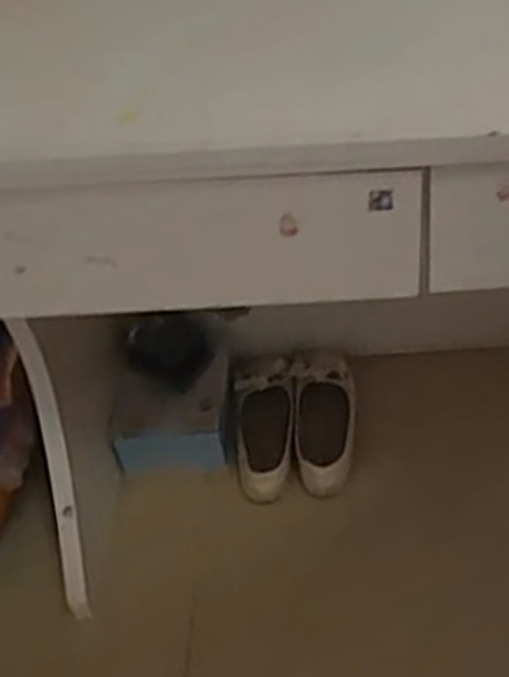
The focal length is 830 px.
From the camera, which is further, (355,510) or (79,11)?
(355,510)

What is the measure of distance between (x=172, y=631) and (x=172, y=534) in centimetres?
12.1

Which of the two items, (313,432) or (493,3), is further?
(313,432)

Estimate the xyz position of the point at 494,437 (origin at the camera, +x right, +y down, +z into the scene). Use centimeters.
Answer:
(35.9, 14.5, 124.0)

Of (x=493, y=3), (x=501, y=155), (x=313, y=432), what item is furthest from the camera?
(x=313, y=432)

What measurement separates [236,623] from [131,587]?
0.151 metres

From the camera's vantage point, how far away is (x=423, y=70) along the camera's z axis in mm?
665

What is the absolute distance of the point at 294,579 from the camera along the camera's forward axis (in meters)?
1.252

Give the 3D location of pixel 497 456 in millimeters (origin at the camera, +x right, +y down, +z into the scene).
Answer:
(361, 172, 1234)

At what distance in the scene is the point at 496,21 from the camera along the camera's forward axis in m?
0.672

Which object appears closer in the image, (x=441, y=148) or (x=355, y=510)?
(x=441, y=148)

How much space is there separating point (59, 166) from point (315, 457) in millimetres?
735

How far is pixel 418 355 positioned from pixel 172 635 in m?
0.536

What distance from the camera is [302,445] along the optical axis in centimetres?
122.2

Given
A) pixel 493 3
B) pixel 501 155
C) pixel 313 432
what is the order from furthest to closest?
pixel 313 432, pixel 493 3, pixel 501 155

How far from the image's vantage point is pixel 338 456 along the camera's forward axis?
121.4 centimetres

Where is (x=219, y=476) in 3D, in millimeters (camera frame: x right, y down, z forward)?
(-43, 192, 1283)

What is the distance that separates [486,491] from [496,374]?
7.20 inches

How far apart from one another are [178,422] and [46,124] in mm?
705

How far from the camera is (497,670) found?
1171mm

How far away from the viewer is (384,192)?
0.585 metres

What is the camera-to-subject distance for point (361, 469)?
127.6 cm

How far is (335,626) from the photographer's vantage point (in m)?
1.235
